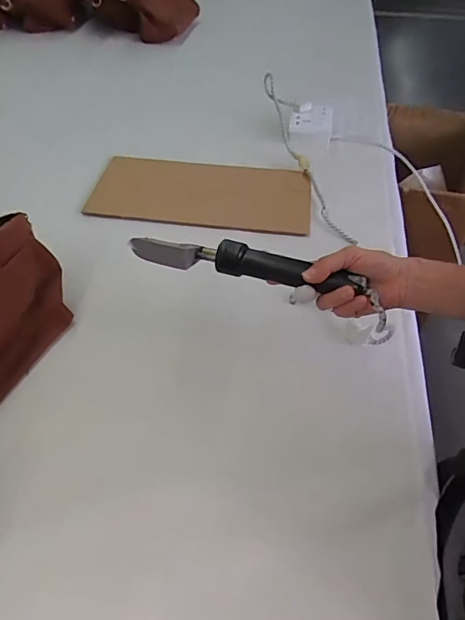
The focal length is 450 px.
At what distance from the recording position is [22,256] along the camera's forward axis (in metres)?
0.56

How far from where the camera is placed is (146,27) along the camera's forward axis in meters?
1.26

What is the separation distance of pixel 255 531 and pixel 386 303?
27.7 cm

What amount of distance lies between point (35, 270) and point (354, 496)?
1.526 ft

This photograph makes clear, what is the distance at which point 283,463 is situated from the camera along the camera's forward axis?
20.32 inches

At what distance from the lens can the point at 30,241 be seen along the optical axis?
575mm

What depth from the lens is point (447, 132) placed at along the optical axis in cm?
134.4

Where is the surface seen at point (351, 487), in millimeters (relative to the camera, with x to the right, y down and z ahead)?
(128, 191, 486)

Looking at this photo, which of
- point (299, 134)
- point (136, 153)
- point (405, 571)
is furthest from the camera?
point (136, 153)

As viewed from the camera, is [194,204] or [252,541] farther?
[194,204]

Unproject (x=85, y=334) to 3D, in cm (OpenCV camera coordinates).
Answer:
(-20.4, 3.4, 63.4)

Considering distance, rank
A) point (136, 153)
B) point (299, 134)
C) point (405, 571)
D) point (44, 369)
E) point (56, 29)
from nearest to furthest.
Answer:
1. point (405, 571)
2. point (44, 369)
3. point (299, 134)
4. point (56, 29)
5. point (136, 153)

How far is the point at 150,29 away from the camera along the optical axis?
126.8 cm

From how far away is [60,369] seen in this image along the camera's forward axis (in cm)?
60.1

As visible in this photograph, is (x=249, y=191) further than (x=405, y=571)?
Yes

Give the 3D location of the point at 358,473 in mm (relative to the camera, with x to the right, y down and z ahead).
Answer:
(136, 177, 491)

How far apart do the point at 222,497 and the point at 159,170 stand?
2.207 feet

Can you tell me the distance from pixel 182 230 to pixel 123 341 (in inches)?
9.52

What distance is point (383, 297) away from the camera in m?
0.47

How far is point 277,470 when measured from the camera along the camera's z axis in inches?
20.09

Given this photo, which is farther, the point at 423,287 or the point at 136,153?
the point at 136,153

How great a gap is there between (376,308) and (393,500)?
204 millimetres

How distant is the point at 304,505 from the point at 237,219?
66.6 centimetres
